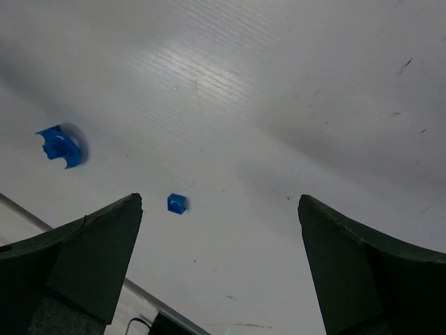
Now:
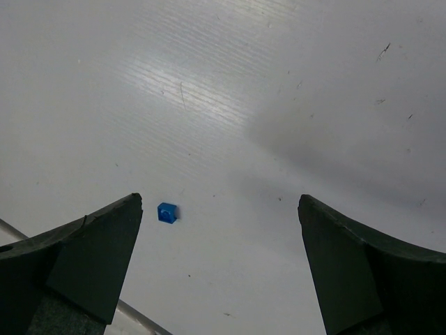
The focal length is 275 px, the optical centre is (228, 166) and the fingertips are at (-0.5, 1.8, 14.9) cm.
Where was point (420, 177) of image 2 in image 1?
[426, 187]
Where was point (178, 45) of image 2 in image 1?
[195, 42]
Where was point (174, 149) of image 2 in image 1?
[186, 144]
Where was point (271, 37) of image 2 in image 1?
[290, 42]
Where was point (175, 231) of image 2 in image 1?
[183, 221]
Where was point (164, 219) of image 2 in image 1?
[174, 210]
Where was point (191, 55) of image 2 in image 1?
[208, 53]
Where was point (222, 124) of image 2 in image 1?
[236, 123]
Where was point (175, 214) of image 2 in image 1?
[185, 206]
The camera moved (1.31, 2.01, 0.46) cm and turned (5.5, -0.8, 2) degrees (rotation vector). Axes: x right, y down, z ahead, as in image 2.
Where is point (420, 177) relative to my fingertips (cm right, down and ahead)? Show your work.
In image 1: (426, 187)
Lens distortion: small
Without the rotation = (426, 187) rotated by (-5.5, 0.8, -2) degrees = (435, 207)
Shift in y = 207 - 177 = 30 px
Pixels from centre = 207 - 166 = 41 px
Depth = (focal length * move down - pixels from centre * move ahead) / shift = (275 * 2.01 - 41 * 0.46) / 30 = (552.75 - 18.86) / 30 = 533.89 / 30 = 17.8 cm
Right of the camera ≈ 12.6 cm
Down from the camera ≈ 0.8 cm
From the fingertips = (right, down, depth) - fingertips = (12.6, 0.8, 17.8) - (-0.5, 1.8, 14.9) = (13.1, -1.0, 2.9) cm
Between the fingers? no
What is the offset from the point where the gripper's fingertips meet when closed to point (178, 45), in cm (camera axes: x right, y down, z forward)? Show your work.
In image 1: (195, 42)
Lens distortion: small
Without the rotation = (195, 42) rotated by (-5.5, 0.8, -2) degrees = (196, 74)
Shift in y = 74 - 45 = 29 px
Pixels from centre = 74 - 166 = -92 px
Depth = (focal length * move down - pixels from centre * move ahead) / shift = (275 * 2.01 - (-92) * 0.46) / 29 = (552.75 - (-42.32)) / 29 = 595.07 / 29 = 20.5 cm
Right of the camera = (x - centre x) * depth / focal length = (178 - 228) * 20.5 / 275 = -3.7 cm
Down from the camera = (y - centre y) * depth / focal length = (45 - 166) * 20.5 / 275 = -9.0 cm
From the fingertips = (right, down, depth) - fingertips = (-3.7, -9.0, 20.5) - (-0.5, 1.8, 14.9) = (-3.2, -10.8, 5.6) cm
Between the fingers? no
